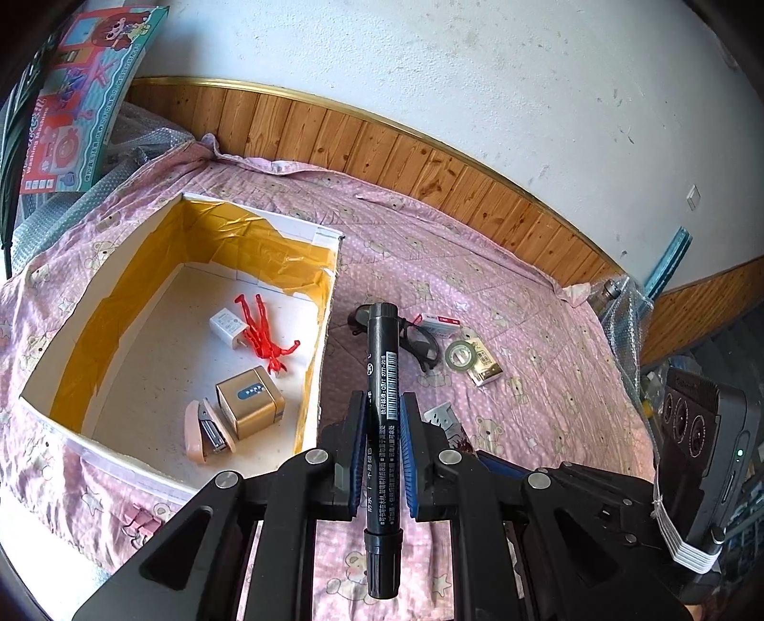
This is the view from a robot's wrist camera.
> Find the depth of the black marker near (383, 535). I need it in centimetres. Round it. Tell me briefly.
9 cm or so.
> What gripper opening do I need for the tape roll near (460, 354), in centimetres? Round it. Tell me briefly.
5 cm
